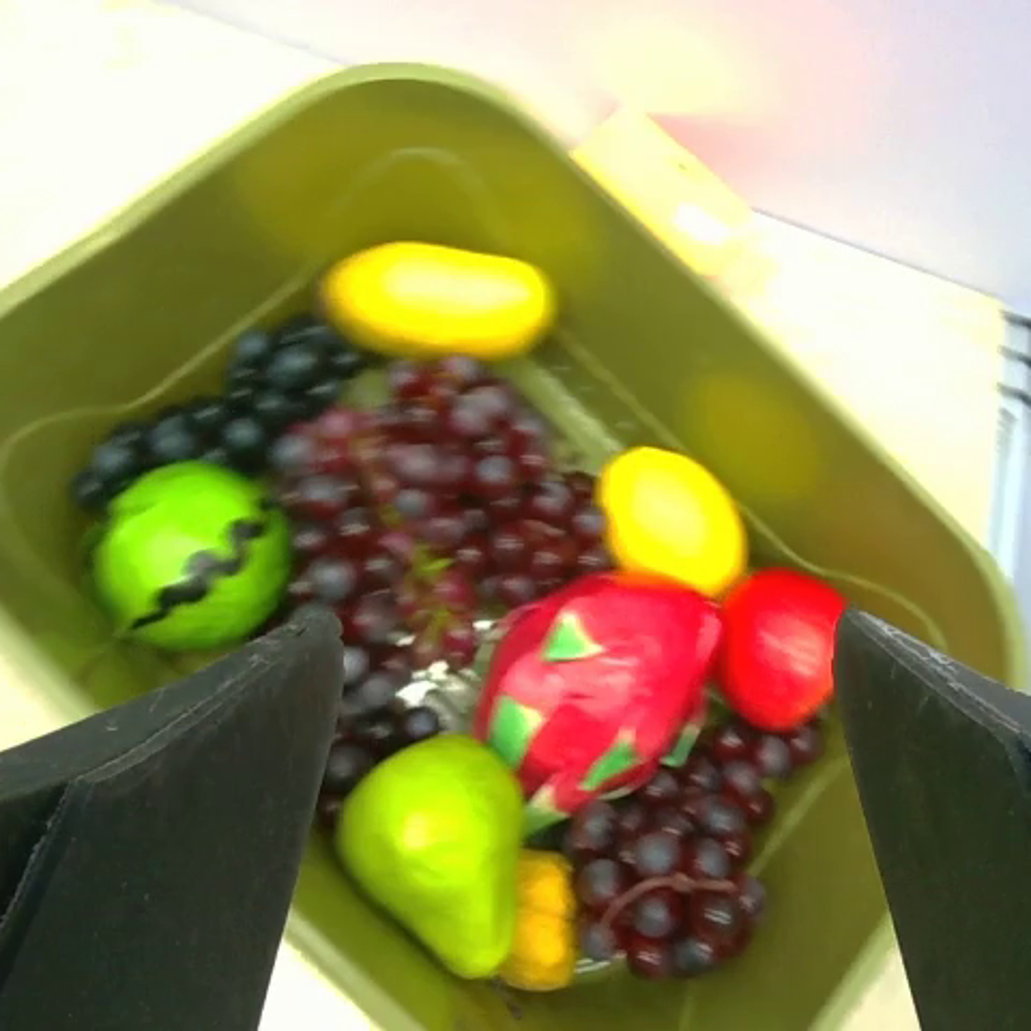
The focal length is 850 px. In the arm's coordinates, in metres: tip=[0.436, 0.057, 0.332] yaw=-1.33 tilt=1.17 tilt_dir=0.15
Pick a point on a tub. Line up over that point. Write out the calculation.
Tub: at (127, 282)
Going straight down, the gripper lands at: (474, 719)
Offset right in the image ~ -0.144 m
Offset up in the image ~ 0.155 m
Image right, in the arm's axes = (cos(yaw), sin(yaw)) = (cos(-1.33), sin(-1.33)) = (0.238, -0.971)
Image up, in the arm's axes = (-sin(yaw), cos(yaw)) = (0.971, 0.238)
Move = offset right * image right + offset up * image up = -0.144 * (0.238, -0.971) + 0.155 * (0.971, 0.238) = (0.116, 0.177) m
Goal = tip + move = (0.436, 0.057) + (0.116, 0.177) = (0.552, 0.234) m
Distance to move = sqrt(0.116**2 + 0.177**2) = 0.212 m
Lined up already (within 0.02 m)? 0.212 >= 0.02, so no
